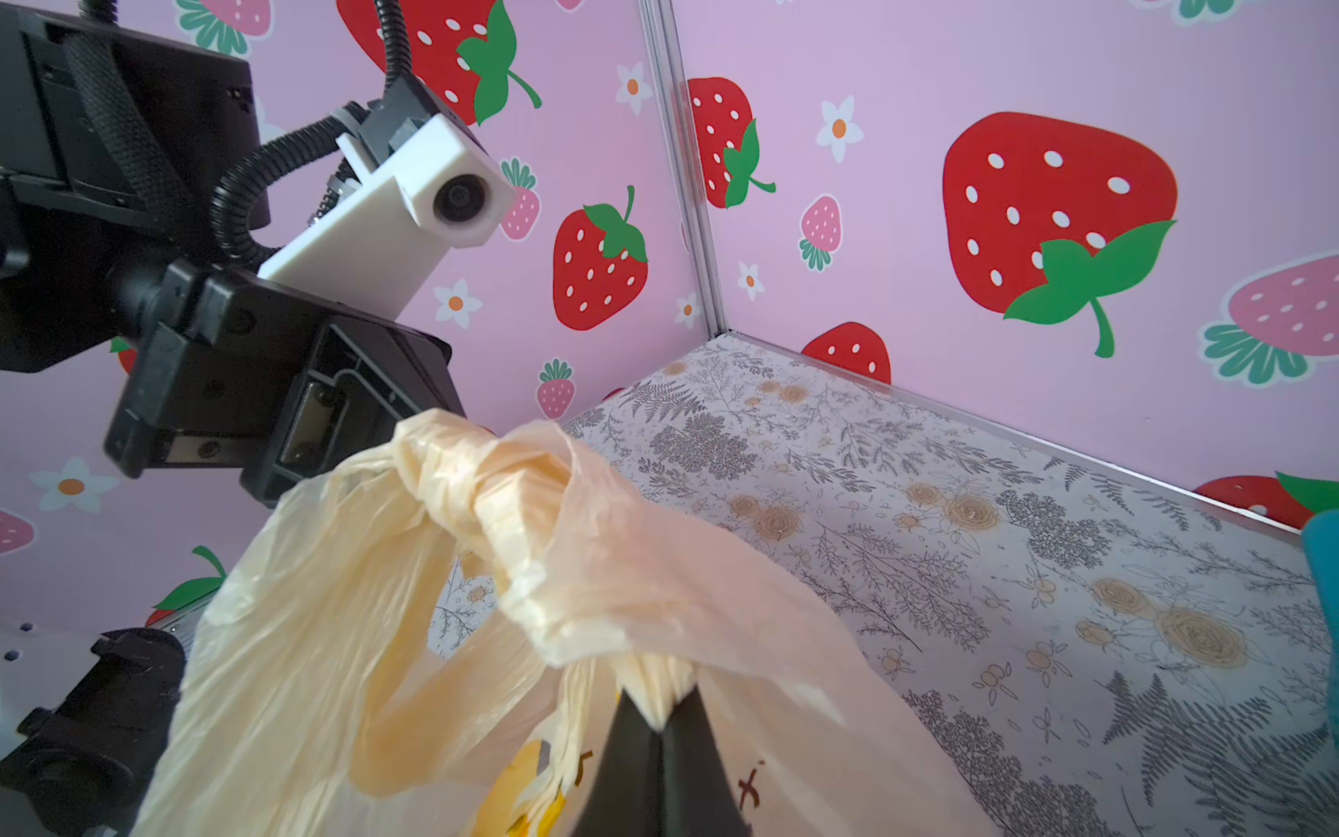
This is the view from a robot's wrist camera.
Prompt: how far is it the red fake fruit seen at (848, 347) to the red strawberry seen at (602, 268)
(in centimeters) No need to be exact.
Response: 40 cm.

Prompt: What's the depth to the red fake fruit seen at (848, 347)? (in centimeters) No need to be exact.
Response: 67 cm.

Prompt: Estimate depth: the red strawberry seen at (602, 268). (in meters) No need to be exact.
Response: 0.76 m.

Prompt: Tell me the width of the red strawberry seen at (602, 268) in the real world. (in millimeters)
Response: 158 mm.

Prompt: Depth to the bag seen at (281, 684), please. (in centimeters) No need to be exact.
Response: 11 cm.

